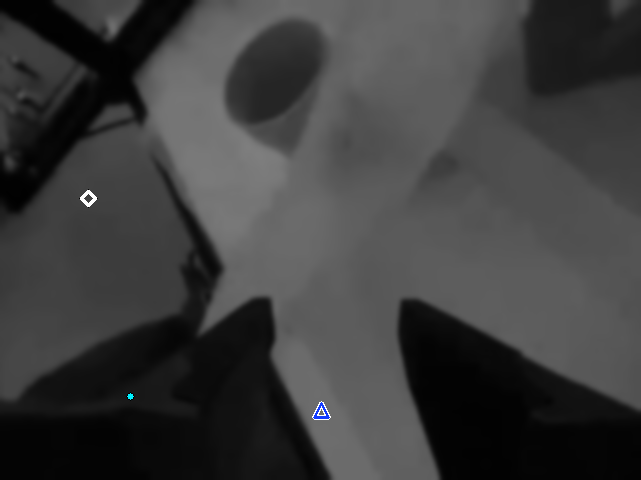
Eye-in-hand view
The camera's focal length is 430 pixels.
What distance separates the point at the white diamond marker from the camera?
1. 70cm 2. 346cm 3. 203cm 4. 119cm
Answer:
3. 203cm
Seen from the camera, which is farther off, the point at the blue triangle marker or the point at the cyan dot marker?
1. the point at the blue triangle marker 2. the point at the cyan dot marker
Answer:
1. the point at the blue triangle marker
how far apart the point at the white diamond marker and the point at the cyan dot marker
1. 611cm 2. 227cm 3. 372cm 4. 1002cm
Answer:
2. 227cm
